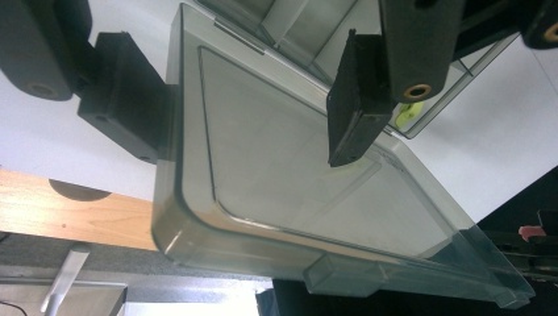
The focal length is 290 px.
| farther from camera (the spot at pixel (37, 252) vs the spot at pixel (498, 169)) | the spot at pixel (37, 252) |
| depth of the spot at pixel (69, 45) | 6 centimeters |
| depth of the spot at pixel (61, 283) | 124 centimeters |
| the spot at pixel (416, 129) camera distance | 24 centimeters |
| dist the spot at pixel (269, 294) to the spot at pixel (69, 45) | 188 centimeters |
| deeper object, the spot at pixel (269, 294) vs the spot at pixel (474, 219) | the spot at pixel (269, 294) |
